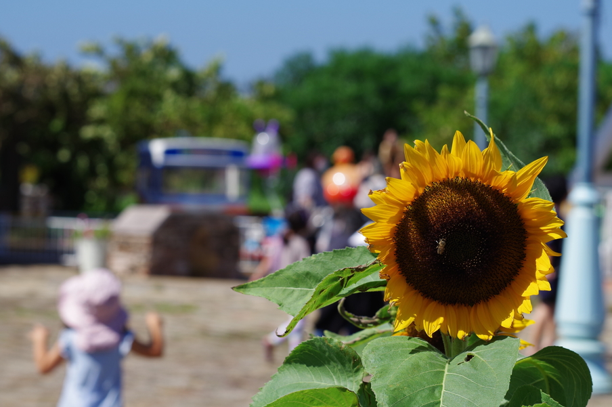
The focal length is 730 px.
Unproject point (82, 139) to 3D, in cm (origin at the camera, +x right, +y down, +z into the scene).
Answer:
(-844, -243, 2737)

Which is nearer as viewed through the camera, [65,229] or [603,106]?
[65,229]

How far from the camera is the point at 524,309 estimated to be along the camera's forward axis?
0.75 meters

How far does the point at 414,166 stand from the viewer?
0.76m

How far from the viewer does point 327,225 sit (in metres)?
5.84

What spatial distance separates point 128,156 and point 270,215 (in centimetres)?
661

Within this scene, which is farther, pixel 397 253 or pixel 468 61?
pixel 468 61

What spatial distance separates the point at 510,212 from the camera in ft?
2.48

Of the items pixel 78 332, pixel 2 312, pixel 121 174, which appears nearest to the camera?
pixel 78 332

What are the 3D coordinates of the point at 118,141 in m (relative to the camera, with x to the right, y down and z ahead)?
(-7.22, -2.39, 27.84)

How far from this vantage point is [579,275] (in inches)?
251

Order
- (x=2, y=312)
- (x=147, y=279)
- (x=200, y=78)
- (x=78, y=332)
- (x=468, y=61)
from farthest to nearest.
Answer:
1. (x=468, y=61)
2. (x=200, y=78)
3. (x=147, y=279)
4. (x=2, y=312)
5. (x=78, y=332)

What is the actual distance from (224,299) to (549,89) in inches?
1000

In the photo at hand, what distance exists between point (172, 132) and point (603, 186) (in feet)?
53.4

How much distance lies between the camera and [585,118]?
698cm

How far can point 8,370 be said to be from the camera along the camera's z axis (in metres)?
7.15

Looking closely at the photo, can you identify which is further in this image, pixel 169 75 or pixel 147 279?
pixel 169 75

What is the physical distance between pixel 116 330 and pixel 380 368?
3.24 m

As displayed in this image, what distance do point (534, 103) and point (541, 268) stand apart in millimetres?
33231

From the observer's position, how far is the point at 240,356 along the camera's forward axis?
8087 mm

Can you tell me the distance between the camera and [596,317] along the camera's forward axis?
6.36 m

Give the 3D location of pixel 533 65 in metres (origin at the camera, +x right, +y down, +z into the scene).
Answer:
(12.19, -7.41, 39.42)

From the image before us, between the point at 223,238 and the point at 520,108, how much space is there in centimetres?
1956
